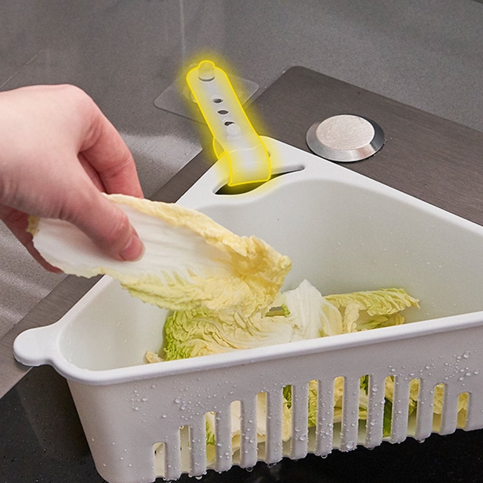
Edge to edge, the green leafy vegetable at (174, 259) spans 49 mm.
Judging from the image, the green leafy vegetable at (174, 259) is about 124 mm long.
The true width of the yellow highlighted hook at (229, 125) is 22 mm.
Looking at the green leafy vegetable at (174, 259) and the yellow highlighted hook at (229, 125), what sits nearer the lens is the green leafy vegetable.
